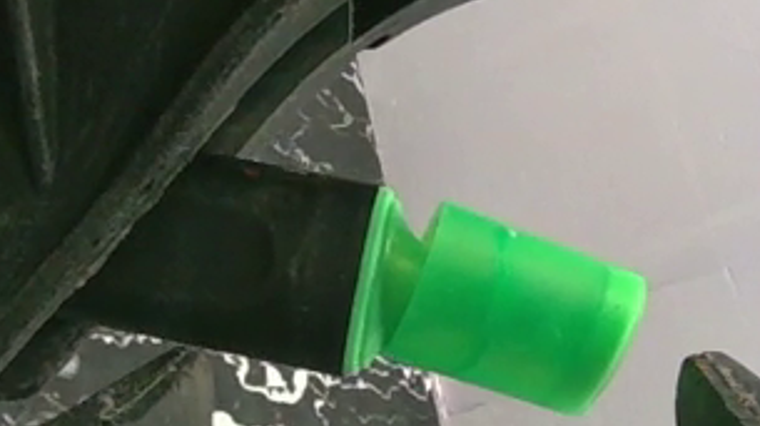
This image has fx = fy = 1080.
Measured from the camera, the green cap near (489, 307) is 144 millimeters away.
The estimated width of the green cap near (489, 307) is 22 millimeters.
